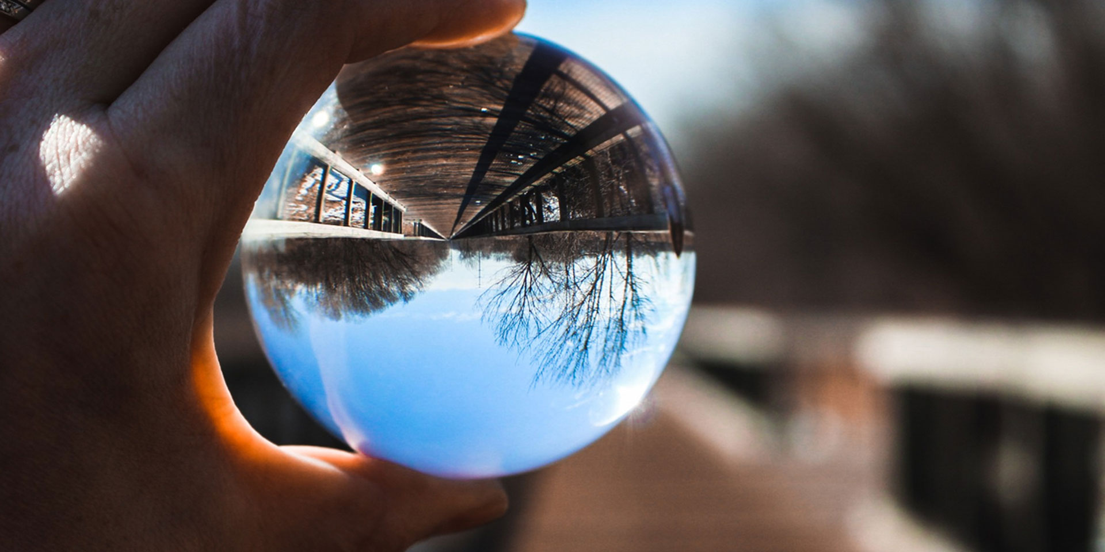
Prompt: Depth reading at the glass ball?
(A) 16.9 cm
(B) 26.5 cm
Response: (A) 16.9 cm

Prompt: Check whether the distance from the camera to the point at (x=30, y=35) is below 9 cm.
(A) Yes
(B) No
Response: (B) No

Prompt: Need depth of the point at (x=109, y=351) from the camera.
(A) 28.8 cm
(B) 15.8 cm
Response: (B) 15.8 cm

Prompt: Along the viewing direction, how far away is the point at (x=308, y=245)?
(A) 17.8 cm
(B) 32.0 cm
(C) 57.5 cm
Response: (A) 17.8 cm

Prompt: So how far away from us is the point at (x=487, y=145) in this picture?
(A) 12.2 cm
(B) 17.4 cm
(C) 24.9 cm
Response: (B) 17.4 cm

Prompt: Estimate the real-world distance between the point at (x=109, y=351) and the glass ball @ (x=471, y=256).
(A) 5.8 cm
(B) 11.1 cm
Response: (A) 5.8 cm

